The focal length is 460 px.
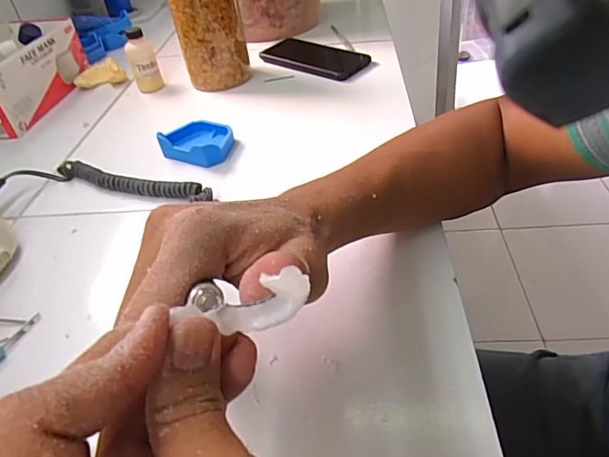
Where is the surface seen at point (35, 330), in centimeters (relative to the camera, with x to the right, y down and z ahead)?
(-19.6, 7.2, 36.3)

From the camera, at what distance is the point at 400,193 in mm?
321

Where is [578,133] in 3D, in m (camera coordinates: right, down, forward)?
(0.198, -0.069, 0.314)

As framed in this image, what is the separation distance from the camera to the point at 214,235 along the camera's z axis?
0.22m

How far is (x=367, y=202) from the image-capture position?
11.87 inches

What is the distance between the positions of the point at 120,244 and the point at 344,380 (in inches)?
9.02

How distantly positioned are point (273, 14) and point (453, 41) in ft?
3.35

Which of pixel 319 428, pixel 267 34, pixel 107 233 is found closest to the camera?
pixel 319 428

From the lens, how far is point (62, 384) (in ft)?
0.45

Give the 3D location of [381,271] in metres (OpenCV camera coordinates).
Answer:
(0.061, 0.031, 0.363)

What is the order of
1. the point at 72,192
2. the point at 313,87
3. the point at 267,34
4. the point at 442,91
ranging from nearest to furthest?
the point at 72,192 → the point at 313,87 → the point at 267,34 → the point at 442,91

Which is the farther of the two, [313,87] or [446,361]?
[313,87]

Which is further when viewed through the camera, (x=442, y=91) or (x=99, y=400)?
(x=442, y=91)

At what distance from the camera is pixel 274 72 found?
671 millimetres

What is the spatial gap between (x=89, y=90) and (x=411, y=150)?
53.4cm

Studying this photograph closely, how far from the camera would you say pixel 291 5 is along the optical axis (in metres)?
0.73

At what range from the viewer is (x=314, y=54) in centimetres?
69.2

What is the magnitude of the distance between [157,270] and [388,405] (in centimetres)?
17.1

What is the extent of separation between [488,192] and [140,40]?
1.617 feet

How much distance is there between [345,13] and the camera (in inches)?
33.71

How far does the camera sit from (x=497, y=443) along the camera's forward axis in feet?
0.91

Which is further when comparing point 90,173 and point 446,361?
point 90,173

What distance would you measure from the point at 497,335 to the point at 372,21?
0.85 metres
